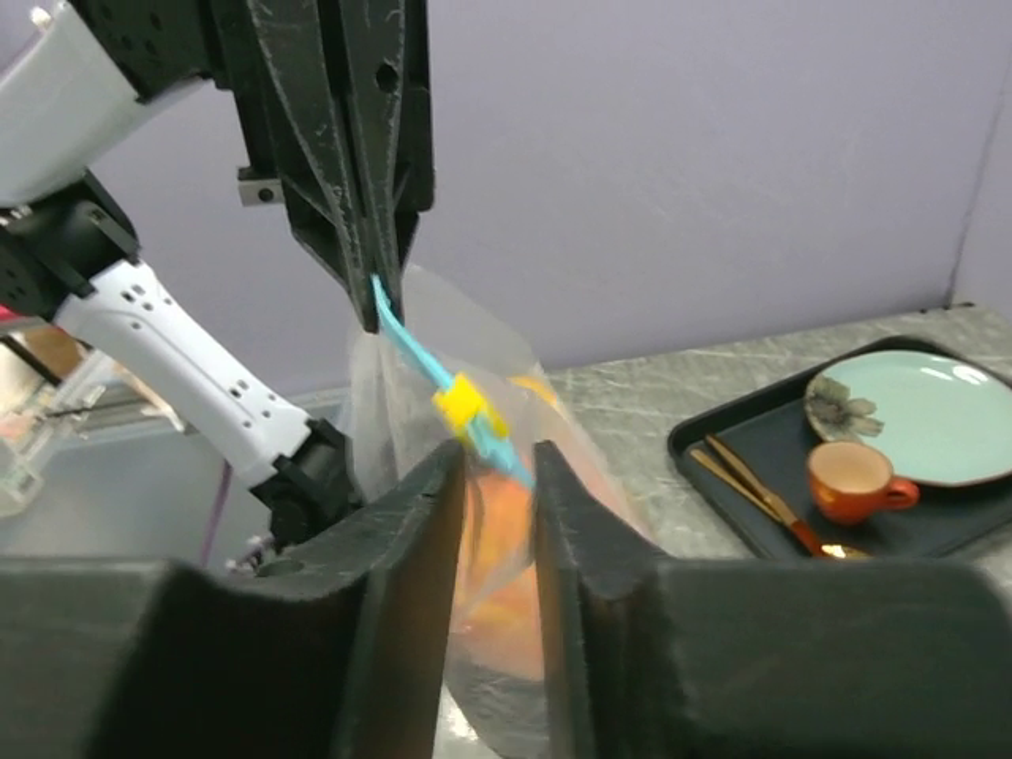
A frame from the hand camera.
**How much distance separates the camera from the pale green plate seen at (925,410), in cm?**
Approximately 62.5cm.

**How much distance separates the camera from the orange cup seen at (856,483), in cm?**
Approximately 51.7cm.

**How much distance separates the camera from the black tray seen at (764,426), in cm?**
Approximately 66.7cm.

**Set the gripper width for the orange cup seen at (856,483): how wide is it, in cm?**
Approximately 6.7cm.

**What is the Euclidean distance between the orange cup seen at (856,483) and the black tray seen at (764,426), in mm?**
Approximately 155mm.

